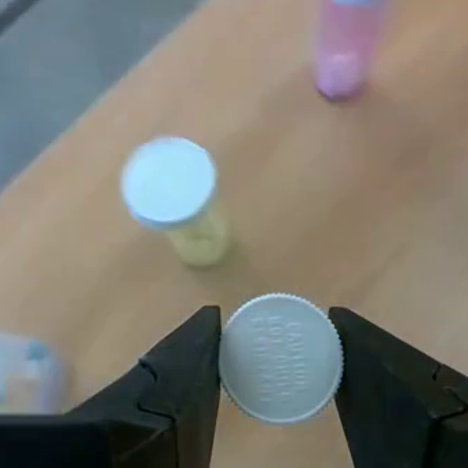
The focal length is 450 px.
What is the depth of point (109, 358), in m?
0.173
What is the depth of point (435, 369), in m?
0.076
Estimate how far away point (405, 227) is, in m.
0.175
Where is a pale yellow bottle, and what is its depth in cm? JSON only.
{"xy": [176, 201], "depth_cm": 12.1}
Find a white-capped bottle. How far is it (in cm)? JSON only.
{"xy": [278, 357], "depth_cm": 8.8}
